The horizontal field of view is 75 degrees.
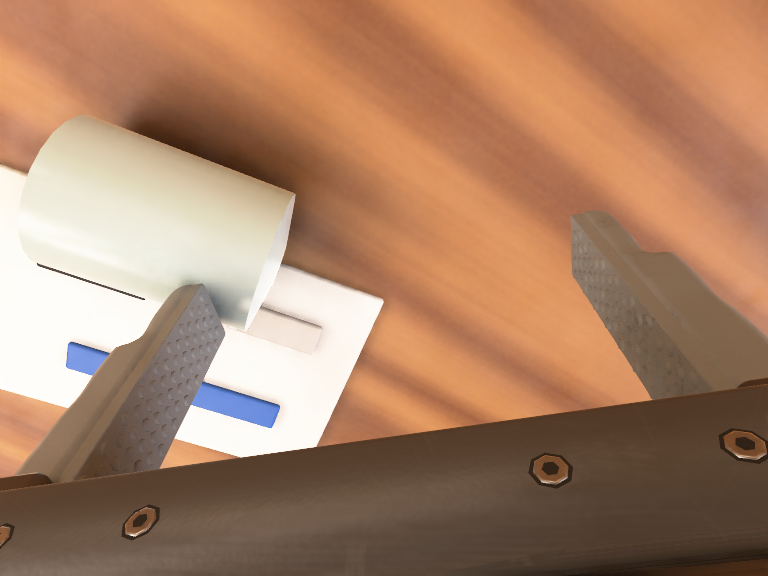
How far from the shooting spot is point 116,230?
14.7 cm

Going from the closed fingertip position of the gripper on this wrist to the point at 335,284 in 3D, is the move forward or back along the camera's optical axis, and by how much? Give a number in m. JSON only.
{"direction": "forward", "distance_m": 0.057}

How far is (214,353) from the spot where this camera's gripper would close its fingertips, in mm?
57

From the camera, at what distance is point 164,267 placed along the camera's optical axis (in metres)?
0.152

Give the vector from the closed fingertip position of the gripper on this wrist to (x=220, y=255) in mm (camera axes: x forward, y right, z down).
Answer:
(-1, -50, -7)

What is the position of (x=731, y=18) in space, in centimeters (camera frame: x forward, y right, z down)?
(15.9, 11.1, -8.6)

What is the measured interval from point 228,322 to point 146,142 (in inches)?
2.49

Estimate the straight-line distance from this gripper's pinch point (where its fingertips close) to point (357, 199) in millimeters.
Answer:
52

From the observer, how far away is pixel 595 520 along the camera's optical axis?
0.166ft

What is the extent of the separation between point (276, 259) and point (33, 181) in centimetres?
7.2

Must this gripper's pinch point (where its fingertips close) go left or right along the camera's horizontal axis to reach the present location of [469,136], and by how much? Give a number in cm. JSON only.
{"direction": "right", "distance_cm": 3.0}

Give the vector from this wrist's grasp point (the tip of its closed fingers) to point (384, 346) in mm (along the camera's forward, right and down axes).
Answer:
(76, 0, 30)

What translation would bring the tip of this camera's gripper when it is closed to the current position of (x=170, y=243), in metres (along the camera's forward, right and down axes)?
(-0.003, -0.064, -0.010)

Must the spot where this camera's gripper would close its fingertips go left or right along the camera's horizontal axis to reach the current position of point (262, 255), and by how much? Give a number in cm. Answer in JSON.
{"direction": "left", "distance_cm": 3.8}

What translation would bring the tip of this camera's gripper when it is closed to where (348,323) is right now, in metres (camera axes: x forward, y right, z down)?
(0.066, -0.016, 0.019)

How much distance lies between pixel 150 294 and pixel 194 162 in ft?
0.147

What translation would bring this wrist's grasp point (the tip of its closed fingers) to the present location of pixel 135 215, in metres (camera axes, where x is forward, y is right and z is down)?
(-0.006, -0.074, -0.018)

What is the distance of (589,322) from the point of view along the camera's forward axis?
21.8 cm

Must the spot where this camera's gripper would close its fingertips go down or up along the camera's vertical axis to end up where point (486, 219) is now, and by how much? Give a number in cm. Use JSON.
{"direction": "up", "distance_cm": 2.4}

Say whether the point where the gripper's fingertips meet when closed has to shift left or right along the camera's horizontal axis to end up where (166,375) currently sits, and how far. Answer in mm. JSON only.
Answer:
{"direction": "left", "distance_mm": 55}
